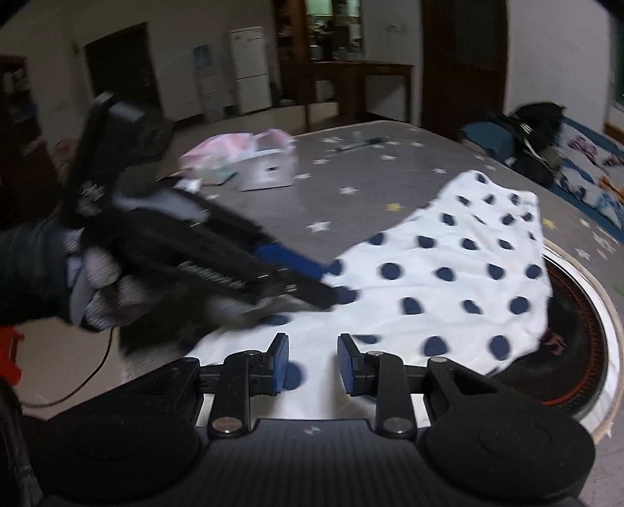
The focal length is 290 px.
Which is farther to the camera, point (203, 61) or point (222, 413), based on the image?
point (203, 61)

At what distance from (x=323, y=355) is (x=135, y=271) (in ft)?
0.430

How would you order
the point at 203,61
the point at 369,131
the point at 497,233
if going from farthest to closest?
the point at 203,61 → the point at 369,131 → the point at 497,233

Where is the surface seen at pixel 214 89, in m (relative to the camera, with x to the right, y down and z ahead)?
(-1.594, -2.930, 3.829)

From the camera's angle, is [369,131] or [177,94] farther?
[177,94]

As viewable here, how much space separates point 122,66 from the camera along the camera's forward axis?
287.1 centimetres

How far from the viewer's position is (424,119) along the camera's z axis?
2366mm

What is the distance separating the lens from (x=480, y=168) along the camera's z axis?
460 millimetres

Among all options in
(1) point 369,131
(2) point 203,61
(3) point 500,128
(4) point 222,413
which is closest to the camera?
(4) point 222,413

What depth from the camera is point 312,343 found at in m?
0.188

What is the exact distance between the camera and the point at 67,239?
159 millimetres

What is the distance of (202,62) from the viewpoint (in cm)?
347.9

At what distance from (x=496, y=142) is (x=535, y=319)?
51.40 inches

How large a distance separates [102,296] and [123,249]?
0.051m

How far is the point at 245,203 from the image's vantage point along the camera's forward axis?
400 mm

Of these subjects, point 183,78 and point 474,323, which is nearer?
point 474,323

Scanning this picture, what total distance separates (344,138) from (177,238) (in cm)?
54.1

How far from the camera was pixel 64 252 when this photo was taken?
0.531 feet

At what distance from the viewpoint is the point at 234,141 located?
47.3cm

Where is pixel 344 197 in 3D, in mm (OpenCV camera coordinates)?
(44, -102, 391)

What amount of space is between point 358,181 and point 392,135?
0.902 feet

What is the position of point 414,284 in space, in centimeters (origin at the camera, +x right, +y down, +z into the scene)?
(9.0, 1.2, 24.7)

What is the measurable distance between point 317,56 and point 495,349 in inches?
195.96
